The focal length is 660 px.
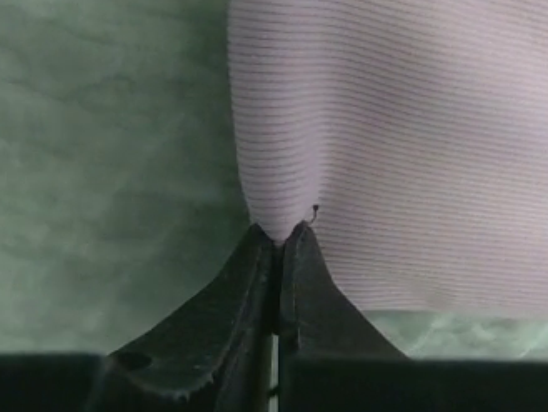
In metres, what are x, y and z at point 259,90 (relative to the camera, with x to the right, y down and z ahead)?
(-0.003, -0.024, 0.138)

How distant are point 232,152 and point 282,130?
14 millimetres

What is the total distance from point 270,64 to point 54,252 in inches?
2.43

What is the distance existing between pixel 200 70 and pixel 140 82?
0.50 inches

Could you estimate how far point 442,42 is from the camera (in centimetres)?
14.4

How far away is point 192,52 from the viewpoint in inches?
5.41

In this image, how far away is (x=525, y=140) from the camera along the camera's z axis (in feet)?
0.516

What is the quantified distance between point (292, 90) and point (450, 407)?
0.112 metres

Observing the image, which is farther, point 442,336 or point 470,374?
point 442,336

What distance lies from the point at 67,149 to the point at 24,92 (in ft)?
0.047

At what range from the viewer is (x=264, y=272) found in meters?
0.117

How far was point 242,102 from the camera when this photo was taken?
13.9cm

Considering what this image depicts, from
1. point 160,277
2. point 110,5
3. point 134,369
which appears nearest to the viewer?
point 134,369

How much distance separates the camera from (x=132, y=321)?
154 mm

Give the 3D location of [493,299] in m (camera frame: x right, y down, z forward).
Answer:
(0.059, 0.025, 0.174)

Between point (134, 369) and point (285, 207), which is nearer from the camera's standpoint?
point (134, 369)

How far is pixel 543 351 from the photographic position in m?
0.186

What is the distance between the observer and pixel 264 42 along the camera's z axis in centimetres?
13.6

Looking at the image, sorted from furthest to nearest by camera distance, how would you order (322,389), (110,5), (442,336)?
(442,336) > (110,5) > (322,389)

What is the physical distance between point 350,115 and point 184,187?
0.135ft

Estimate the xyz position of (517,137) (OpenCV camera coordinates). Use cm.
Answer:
(5.9, -1.7, 15.6)

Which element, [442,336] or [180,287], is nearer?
[180,287]

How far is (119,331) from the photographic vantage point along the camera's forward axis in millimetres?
154
